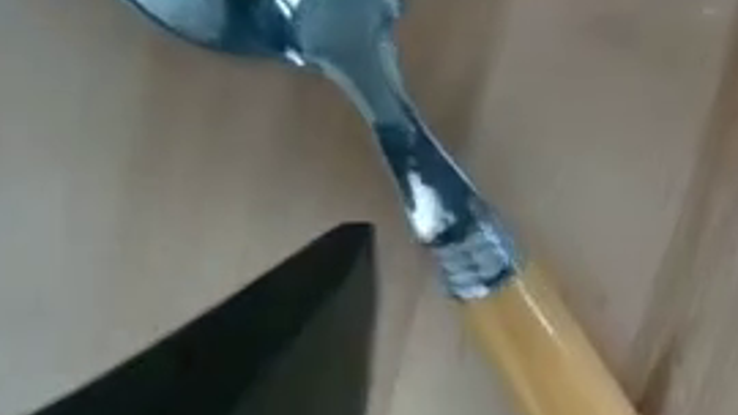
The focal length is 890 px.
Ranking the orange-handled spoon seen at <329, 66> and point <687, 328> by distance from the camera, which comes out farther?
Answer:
Point <687, 328>.
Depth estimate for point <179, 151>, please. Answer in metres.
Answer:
0.13 m.
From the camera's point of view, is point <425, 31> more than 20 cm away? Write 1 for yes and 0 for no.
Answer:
0
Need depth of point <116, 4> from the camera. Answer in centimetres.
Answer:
12 cm.
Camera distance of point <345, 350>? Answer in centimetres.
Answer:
9 cm.
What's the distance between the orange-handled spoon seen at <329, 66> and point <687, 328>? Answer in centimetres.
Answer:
7 cm.
